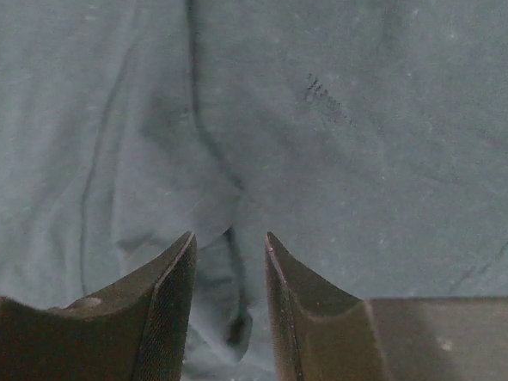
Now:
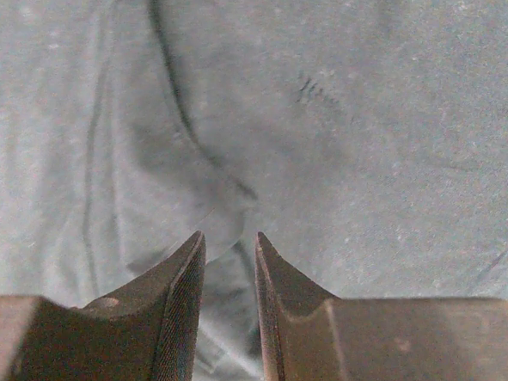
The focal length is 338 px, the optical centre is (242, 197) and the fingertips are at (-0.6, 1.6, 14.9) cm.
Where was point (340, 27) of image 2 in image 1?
[349, 38]
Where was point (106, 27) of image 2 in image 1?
[143, 7]
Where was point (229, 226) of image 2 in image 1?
[221, 215]
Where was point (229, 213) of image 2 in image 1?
[222, 202]
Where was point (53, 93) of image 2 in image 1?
[81, 60]
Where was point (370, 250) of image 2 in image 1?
[354, 252]
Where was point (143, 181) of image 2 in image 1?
[147, 155]
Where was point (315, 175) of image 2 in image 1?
[311, 171]
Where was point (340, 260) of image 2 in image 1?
[325, 259]
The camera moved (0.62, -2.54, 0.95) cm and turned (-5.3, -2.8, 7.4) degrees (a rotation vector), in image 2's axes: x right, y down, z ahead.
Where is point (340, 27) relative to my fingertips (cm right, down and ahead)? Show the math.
Match in image 1: (349, 38)
Lens distortion: small
With the camera's turn undone = (349, 38) rotated by (5.3, 2.8, -7.4) degrees = (348, -20)
Parallax in y = -20 - 27 = -47 px
Pixels from centre = -20 - 197 = -217 px
Depth = (focal length * move down - pixels from centre * move ahead) / parallax = (338 * (-2.54) - (-217) * 0.95) / (-47) = (-858.52 - (-206.15)) / (-47) = -652.37 / (-47) = 13.9 cm
Right of the camera = (x - centre x) * depth / focal length = (340 - 242) * 13.9 / 338 = 4.0 cm
Down from the camera = (y - centre y) * depth / focal length = (27 - 197) * 13.9 / 338 = -7.0 cm
Offset = (right, down, depth) - fingertips = (4.0, -7.0, 13.9) - (-0.6, 1.6, 14.9) = (4.6, -8.6, -1.0) cm
Between the fingers? no
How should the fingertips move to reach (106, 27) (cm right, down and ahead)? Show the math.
Match in image 1: (143, 7)
Lens distortion: small
With the camera's turn undone = (143, 7) rotated by (5.3, 2.8, -7.4) degrees = (129, -19)
Parallax in y = -19 - 27 = -46 px
Pixels from centre = -19 - 197 = -216 px
Depth = (focal length * move down - pixels from centre * move ahead) / parallax = (338 * (-2.54) - (-216) * 0.95) / (-46) = (-858.52 - (-205.2)) / (-46) = -653.32 / (-46) = 14.2 cm
Right of the camera ~ -5.8 cm
Down from the camera ~ -7.3 cm
Offset = (right, down, depth) - fingertips = (-5.8, -7.3, 14.2) - (-0.6, 1.6, 14.9) = (-5.2, -8.9, -0.7) cm
Between the fingers? no
